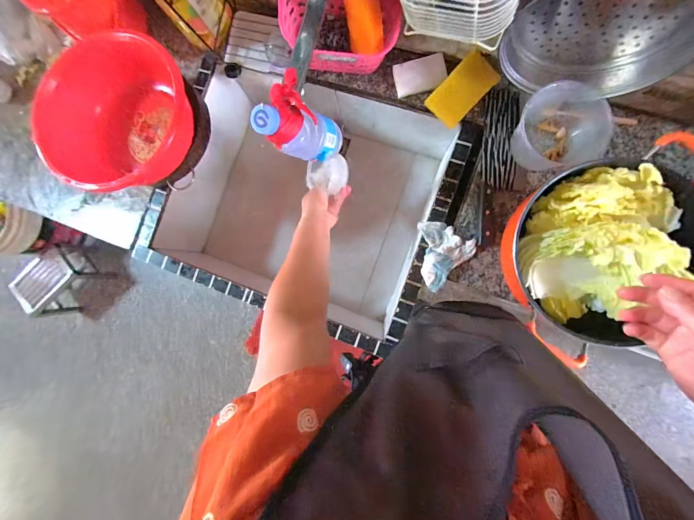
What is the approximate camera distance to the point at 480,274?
1.929ft

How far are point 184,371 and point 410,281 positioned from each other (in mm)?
1353

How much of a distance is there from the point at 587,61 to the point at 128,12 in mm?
906

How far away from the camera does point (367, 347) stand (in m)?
0.617

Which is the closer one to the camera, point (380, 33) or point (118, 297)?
point (380, 33)

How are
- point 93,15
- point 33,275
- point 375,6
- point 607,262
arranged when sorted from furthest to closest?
point 33,275 → point 93,15 → point 375,6 → point 607,262

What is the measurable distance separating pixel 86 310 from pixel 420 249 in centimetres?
182.6

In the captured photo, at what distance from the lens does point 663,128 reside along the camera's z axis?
0.566 m

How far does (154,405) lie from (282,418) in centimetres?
166.8

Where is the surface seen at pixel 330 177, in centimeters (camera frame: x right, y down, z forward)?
(-3.3, -16.3, 59.1)

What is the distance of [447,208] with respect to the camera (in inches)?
24.12

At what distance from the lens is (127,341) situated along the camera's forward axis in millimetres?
1488

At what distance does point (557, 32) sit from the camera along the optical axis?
47.0cm

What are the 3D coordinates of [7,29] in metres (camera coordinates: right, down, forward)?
(-0.807, -0.549, 0.708)

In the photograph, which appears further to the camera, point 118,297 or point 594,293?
point 118,297

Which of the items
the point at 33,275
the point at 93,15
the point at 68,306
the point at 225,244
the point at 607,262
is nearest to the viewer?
the point at 607,262

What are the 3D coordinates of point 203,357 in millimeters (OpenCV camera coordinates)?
(-709, 481, 1473)

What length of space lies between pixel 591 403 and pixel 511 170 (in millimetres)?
430

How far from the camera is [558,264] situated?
50.3 cm

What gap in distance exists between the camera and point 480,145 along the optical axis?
23.42 inches

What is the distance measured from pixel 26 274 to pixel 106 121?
1.210 metres

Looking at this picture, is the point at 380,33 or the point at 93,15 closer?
the point at 380,33

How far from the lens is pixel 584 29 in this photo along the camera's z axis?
0.453 metres
